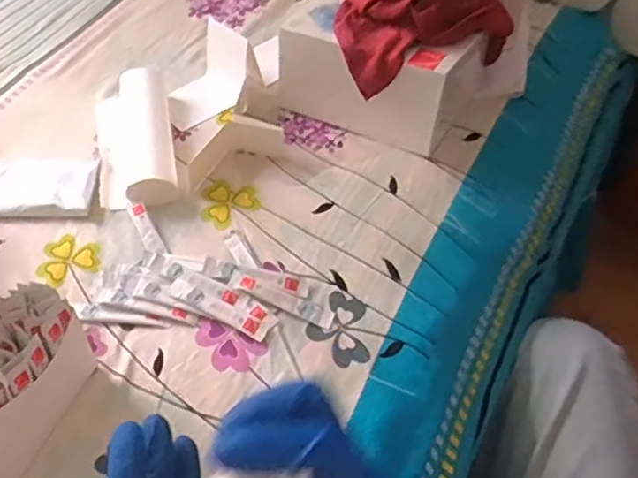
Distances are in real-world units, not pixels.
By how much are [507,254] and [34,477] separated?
0.474 m

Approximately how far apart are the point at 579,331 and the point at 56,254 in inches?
19.97

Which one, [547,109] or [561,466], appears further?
[547,109]

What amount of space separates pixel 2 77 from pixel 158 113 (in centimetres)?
24.5

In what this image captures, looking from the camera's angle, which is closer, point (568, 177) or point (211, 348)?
point (211, 348)

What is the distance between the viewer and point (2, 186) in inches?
25.94

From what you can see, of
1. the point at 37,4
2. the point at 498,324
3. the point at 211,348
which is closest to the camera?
the point at 211,348

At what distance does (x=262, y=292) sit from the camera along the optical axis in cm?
56.9

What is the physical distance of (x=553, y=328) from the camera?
2.110ft

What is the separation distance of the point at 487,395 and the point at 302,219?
236 mm

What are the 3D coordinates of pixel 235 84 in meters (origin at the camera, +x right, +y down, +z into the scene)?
(-0.097, -0.179, 0.738)

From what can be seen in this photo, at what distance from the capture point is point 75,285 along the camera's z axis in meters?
0.577

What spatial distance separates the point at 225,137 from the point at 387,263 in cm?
23.2

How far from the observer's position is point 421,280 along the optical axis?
0.605 meters

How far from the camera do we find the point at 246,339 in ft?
1.799

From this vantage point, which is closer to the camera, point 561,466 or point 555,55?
point 561,466

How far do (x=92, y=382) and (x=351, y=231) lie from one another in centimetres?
27.9

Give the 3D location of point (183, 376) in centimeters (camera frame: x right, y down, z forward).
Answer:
(-11.3, 11.5, 52.4)

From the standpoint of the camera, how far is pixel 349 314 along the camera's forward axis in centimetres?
57.5

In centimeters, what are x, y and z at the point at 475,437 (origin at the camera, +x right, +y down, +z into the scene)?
(13.3, 17.1, 56.8)

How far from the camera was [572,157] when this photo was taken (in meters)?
0.782

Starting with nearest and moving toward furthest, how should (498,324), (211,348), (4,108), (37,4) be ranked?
(211,348) < (498,324) < (4,108) < (37,4)

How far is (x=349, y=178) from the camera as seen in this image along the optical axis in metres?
0.672
